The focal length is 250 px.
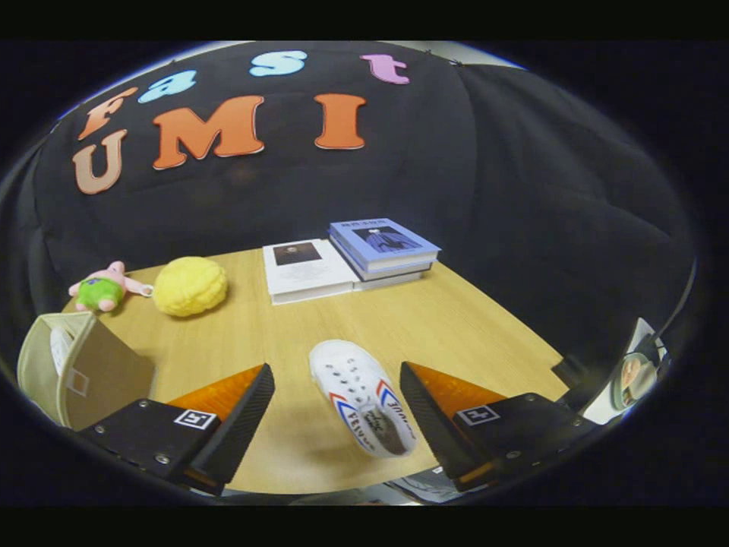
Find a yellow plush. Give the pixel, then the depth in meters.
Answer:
[190,286], 0.357 meters

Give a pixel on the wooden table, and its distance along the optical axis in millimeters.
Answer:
(450, 319), 416 millimeters

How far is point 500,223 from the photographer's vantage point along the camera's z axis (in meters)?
1.013

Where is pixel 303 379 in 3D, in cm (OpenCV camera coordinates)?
(-7.7, 16.0, 29.2)

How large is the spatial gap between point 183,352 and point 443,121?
3.969ft

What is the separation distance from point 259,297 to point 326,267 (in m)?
0.163

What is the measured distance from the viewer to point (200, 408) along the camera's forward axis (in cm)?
7.4

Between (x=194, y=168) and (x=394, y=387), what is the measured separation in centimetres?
86.8

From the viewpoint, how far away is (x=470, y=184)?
3.379 ft

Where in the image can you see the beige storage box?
[78,368]

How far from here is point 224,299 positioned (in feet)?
1.489

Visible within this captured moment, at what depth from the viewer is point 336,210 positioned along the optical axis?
0.869m

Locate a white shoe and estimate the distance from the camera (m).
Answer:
(361, 397), 0.222 m

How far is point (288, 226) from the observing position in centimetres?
83.5

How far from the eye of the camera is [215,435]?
0.058m

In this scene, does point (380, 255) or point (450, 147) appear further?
point (450, 147)

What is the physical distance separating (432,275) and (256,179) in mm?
638

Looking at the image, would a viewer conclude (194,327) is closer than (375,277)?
Yes

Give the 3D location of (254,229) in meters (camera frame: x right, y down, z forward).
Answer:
(-0.379, -0.178, 0.791)

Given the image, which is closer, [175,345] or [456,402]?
[456,402]

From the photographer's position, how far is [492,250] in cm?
108.3
